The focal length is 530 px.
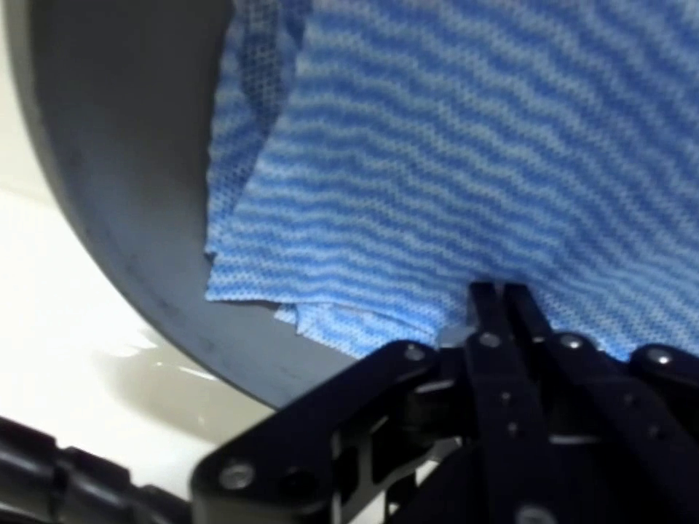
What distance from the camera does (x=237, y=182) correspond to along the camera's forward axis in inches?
5.44

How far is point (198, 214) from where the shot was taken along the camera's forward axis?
13.7cm

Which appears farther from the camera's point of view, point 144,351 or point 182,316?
point 144,351

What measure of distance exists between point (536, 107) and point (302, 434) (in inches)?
3.53

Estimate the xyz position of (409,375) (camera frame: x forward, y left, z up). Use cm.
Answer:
(11.2, -1.3, -2.4)

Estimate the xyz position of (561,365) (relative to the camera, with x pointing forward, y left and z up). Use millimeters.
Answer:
(115, -47, -23)

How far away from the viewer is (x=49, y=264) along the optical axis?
23.2cm

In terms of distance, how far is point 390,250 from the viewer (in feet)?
0.499

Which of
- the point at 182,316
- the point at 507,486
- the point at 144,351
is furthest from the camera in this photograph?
the point at 144,351

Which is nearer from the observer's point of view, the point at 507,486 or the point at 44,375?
the point at 507,486

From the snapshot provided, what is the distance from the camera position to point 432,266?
0.153 metres

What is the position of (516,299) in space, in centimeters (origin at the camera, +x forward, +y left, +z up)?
(15.1, -4.8, -1.1)

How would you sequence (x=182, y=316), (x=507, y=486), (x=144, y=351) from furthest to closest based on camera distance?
(x=144, y=351)
(x=182, y=316)
(x=507, y=486)

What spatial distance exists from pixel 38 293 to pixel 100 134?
0.535 feet

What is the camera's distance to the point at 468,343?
0.408 feet

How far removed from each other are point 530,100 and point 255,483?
0.100 m

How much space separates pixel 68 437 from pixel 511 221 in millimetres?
234

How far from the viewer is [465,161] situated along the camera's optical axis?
0.134 metres

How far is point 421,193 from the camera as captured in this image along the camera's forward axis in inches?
5.54

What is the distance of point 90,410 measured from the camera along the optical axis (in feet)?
0.842

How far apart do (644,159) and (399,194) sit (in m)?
0.061

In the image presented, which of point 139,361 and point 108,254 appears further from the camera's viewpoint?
point 139,361

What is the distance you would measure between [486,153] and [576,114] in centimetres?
2.3
